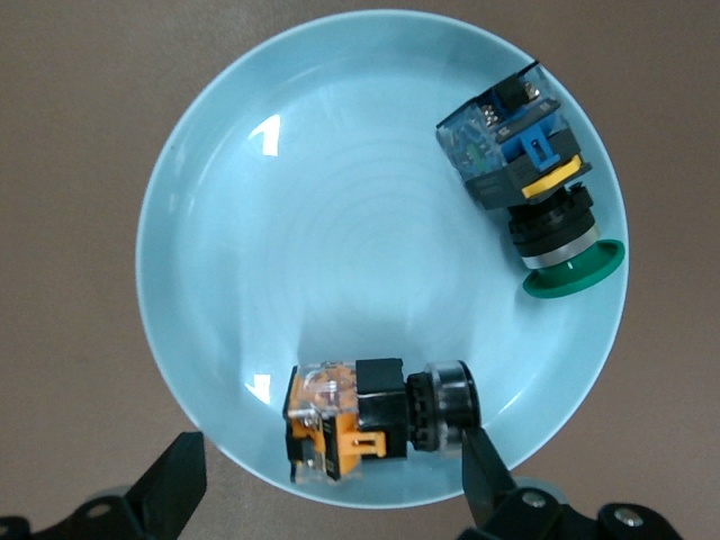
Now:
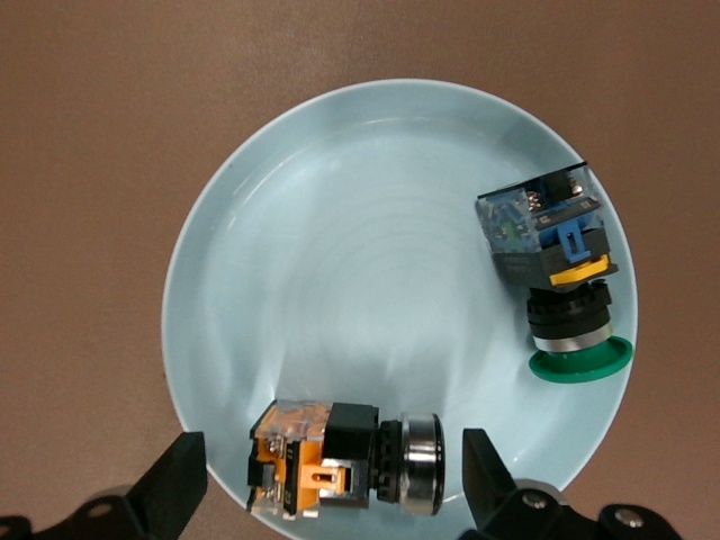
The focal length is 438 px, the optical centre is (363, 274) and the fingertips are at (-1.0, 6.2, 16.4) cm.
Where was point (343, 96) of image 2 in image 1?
[271, 49]
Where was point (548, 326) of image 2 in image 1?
[532, 243]
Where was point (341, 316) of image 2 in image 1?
[324, 278]
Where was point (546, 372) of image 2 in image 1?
[541, 290]
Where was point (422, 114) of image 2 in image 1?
[359, 51]
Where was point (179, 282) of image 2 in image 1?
[151, 276]
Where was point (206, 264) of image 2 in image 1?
[176, 253]
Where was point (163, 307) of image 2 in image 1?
[140, 304]
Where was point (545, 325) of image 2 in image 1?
[529, 242]
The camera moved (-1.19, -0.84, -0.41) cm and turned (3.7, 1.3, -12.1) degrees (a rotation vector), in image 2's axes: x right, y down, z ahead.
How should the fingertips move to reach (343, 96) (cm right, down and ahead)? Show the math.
In image 1: (271, 49)
Lens distortion: small
With the camera's turn undone = (271, 49) rotated by (-3.7, -1.3, 12.1) degrees = (309, 68)
Shift in x = 309 - 343 = -34 px
Pixels from centre = 309 - 363 = -54 px
Depth = (focal length × move right - pixels from centre × move ahead) / shift = (438 × (-1.19) - (-54) × (-0.41)) / (-34) = (-521.22 - 22.14) / (-34) = -543.36 / (-34) = 16.0 cm
Right of the camera = (x - centre x) × depth / focal length = (343 - 363) × 16.0 / 438 = -0.7 cm
Down from the camera = (y - centre y) × depth / focal length = (96 - 274) × 16.0 / 438 = -6.5 cm
From the fingertips = (right, down, depth) - fingertips = (-0.7, -6.5, 16.0) - (-1.0, 6.2, 16.4) = (0.3, -12.7, -0.4) cm
Between the fingers? no
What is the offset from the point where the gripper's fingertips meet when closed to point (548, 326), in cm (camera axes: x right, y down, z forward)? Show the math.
In image 1: (532, 243)
Lens distortion: small
With the camera's turn undone = (532, 243) rotated by (-3.7, -1.3, 12.1) degrees = (521, 306)
Shift in x = 521 - 548 = -27 px
Pixels from centre = 521 - 363 = 158 px
Depth = (focal length × move right - pixels from centre × move ahead) / shift = (438 × (-1.19) - 158 × (-0.41)) / (-27) = (-521.22 - (-64.78)) / (-27) = -456.44 / (-27) = 16.9 cm
Right of the camera = (x - centre x) × depth / focal length = (548 - 363) × 16.9 / 438 = 7.1 cm
Down from the camera = (y - centre y) × depth / focal length = (326 - 274) × 16.9 / 438 = 2.0 cm
From the fingertips = (right, down, depth) - fingertips = (7.1, 2.0, 16.9) - (-1.0, 6.2, 16.4) = (8.1, -4.2, 0.5) cm
Between the fingers? no
